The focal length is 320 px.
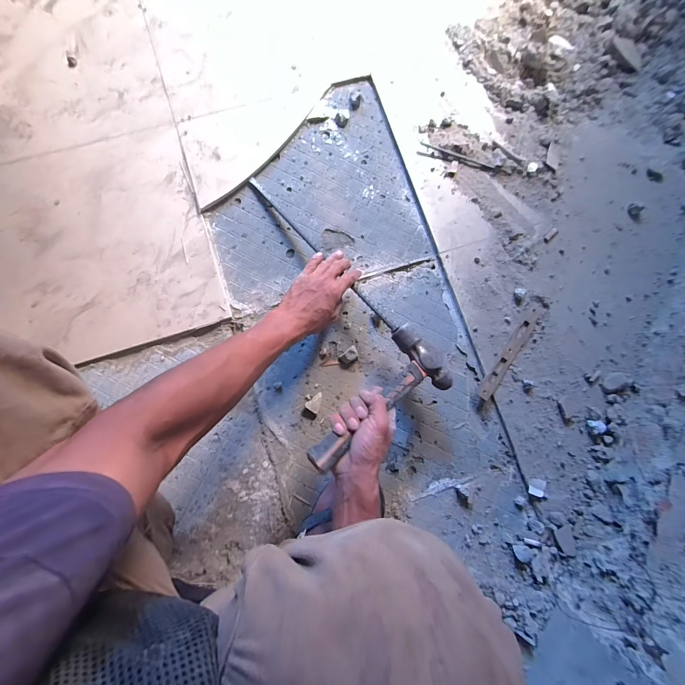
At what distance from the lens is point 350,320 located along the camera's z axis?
58.5 centimetres

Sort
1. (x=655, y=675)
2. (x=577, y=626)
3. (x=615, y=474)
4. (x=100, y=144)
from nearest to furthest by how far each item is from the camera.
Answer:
(x=655, y=675), (x=577, y=626), (x=615, y=474), (x=100, y=144)

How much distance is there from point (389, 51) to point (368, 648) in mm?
876

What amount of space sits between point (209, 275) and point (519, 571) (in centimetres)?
72.9

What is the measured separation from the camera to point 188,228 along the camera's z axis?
0.584 m

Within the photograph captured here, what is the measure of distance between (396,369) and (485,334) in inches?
6.85

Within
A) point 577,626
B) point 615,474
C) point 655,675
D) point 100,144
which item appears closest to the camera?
point 655,675

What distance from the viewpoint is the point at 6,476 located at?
0.685ft

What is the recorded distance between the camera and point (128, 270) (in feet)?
1.870

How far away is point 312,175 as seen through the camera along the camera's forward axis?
61.7cm

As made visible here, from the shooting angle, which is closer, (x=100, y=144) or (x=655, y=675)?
(x=655, y=675)

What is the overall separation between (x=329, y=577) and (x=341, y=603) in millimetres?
18

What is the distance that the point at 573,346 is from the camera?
0.579 meters

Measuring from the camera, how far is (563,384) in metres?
0.572

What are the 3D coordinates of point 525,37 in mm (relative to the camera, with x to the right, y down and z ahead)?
(394, -657, 695)

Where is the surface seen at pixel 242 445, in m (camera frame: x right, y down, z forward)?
(-0.170, 0.174, 0.548)

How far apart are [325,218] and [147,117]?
0.384 metres

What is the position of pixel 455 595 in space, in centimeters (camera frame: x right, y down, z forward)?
(5.4, 12.1, 15.4)

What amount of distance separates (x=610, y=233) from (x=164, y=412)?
2.606ft

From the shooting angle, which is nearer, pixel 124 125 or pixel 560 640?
pixel 560 640

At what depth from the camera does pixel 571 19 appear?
28.51 inches

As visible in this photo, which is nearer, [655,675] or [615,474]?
[655,675]

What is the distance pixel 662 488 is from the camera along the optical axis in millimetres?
465
